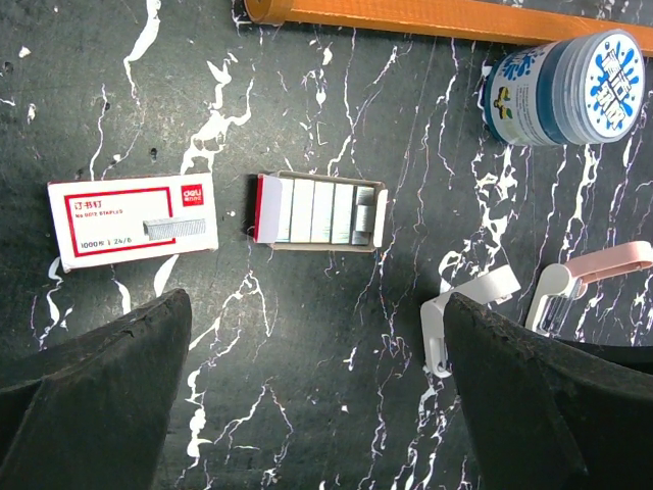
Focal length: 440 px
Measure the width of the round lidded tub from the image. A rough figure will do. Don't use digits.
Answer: six centimetres
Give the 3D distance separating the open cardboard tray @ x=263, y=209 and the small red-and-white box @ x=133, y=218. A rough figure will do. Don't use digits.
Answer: six centimetres
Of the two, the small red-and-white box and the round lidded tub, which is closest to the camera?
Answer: the small red-and-white box
